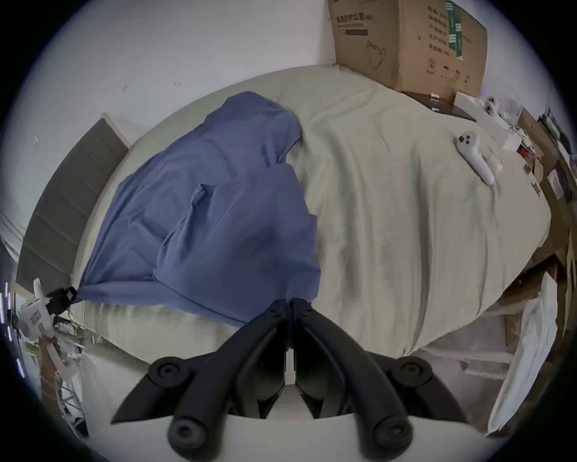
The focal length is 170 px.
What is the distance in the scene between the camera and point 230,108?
353 mm

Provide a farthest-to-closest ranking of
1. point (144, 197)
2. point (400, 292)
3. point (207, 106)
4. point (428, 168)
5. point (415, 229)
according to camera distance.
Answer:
point (207, 106) → point (144, 197) → point (428, 168) → point (415, 229) → point (400, 292)

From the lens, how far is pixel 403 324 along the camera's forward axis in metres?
0.123

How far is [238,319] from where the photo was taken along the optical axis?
14.2 cm

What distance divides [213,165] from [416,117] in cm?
46.0

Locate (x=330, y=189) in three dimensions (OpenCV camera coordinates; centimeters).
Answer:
(5.3, -5.2, 20.7)

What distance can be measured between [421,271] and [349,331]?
9.7 cm

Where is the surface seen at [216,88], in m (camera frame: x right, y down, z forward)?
(-0.419, -0.832, 0.704)

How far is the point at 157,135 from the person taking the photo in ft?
1.864

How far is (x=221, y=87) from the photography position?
706 millimetres

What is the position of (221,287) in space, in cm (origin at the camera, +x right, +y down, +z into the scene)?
(-6.6, 5.6, 15.4)

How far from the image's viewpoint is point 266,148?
26.7cm

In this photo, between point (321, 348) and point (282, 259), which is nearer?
point (321, 348)

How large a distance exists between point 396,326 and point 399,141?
28.6 cm

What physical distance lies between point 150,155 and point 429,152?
0.798 meters

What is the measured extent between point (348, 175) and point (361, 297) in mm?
154

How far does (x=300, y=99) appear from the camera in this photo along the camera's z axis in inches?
14.38

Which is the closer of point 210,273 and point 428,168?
point 210,273

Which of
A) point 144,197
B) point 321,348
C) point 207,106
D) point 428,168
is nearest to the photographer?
point 321,348

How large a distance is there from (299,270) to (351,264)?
54mm

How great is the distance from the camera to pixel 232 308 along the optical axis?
5.73 inches

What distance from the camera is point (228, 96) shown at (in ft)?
1.794

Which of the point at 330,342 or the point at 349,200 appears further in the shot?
the point at 349,200
